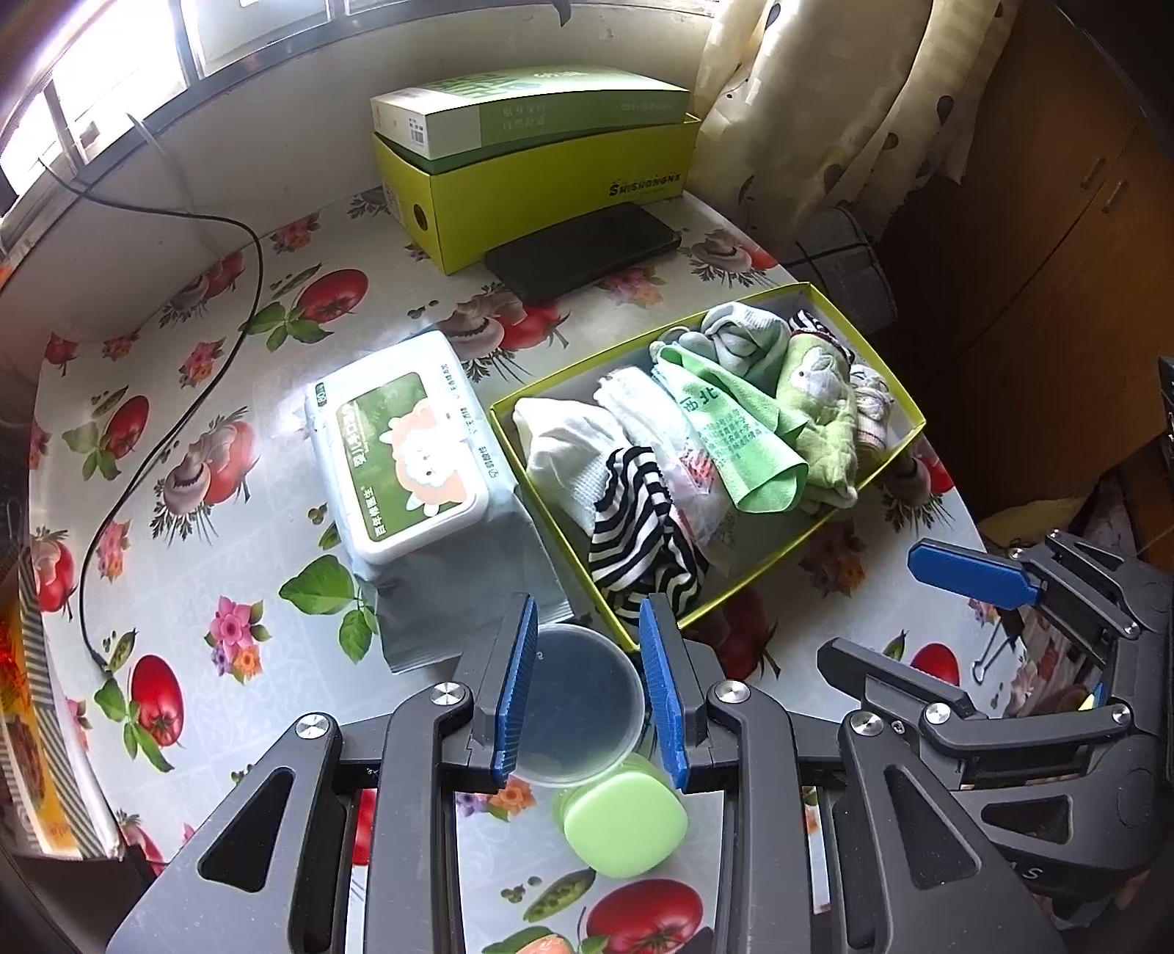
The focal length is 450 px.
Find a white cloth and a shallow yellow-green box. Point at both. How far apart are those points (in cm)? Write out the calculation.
White cloth: at (569, 439), depth ≈ 22.0 cm
Shallow yellow-green box: at (768, 538), depth ≈ 25.0 cm
Gap across the image ≈ 12.8 cm
Depth gap = 25.0 − 22.0 = 3.0 cm
Straight-line distance = √(gap across the image² + depth gap²) = √(12.8² + 3.0²) = 13.1 cm
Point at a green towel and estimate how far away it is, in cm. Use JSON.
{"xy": [743, 428], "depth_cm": 20.8}
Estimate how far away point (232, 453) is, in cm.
25.6
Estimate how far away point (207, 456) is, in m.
0.253
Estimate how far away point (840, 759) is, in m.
0.062
